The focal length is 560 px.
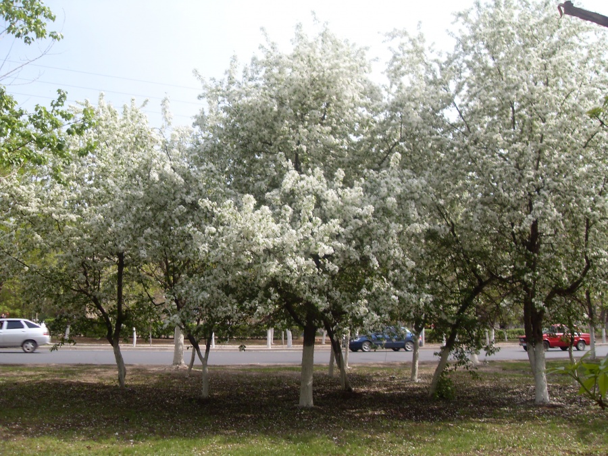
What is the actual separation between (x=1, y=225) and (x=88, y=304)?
9.25 feet

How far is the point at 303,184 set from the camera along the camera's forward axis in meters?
9.92

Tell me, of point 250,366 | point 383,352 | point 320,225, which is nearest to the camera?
point 320,225

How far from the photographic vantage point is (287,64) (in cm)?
1173

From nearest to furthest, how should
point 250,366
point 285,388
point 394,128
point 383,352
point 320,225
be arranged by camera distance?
point 320,225 → point 394,128 → point 285,388 → point 250,366 → point 383,352

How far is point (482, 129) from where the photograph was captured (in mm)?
11633

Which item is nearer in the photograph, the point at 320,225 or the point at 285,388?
the point at 320,225

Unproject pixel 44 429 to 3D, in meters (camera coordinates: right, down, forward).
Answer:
(-4.36, 3.40, 9.39)

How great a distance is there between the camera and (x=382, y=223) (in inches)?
405

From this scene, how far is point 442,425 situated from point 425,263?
375cm

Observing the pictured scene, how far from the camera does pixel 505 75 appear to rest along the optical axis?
37.3 ft

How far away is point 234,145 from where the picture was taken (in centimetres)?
1185

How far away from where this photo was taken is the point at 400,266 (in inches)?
423

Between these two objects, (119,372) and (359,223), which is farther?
(119,372)

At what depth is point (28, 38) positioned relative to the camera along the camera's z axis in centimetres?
1081

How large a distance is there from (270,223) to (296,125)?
311 cm

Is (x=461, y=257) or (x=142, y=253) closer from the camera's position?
(x=142, y=253)

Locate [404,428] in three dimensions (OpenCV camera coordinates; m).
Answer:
(1.79, 3.59, 9.97)

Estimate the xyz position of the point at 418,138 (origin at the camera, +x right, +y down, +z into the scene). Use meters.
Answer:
(2.49, -1.94, 12.11)

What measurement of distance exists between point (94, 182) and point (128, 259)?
2.01 m

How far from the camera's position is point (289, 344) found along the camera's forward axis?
105ft

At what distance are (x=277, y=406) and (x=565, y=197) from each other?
7420 millimetres

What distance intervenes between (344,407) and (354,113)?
646 centimetres
